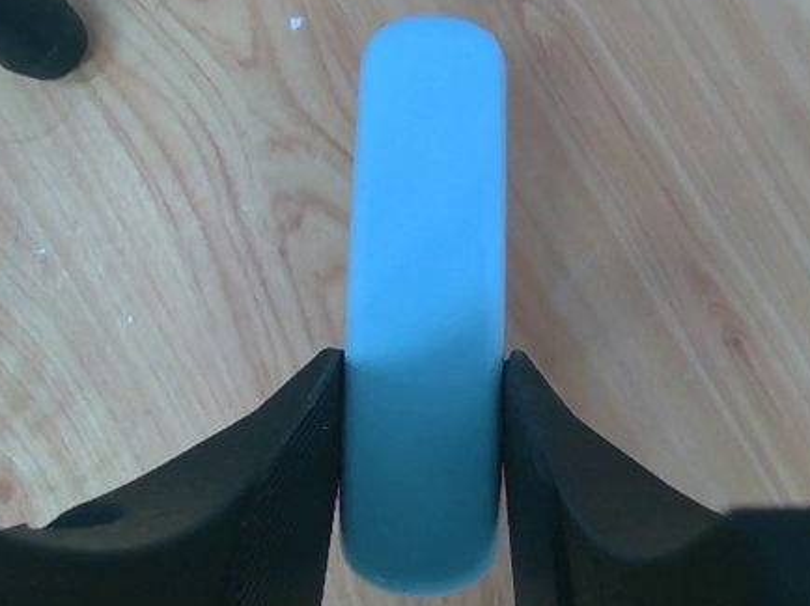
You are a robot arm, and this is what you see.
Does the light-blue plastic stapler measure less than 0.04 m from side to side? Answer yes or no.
yes

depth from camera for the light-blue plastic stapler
0.141 m from the camera.

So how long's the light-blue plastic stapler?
It's 0.101 m long.

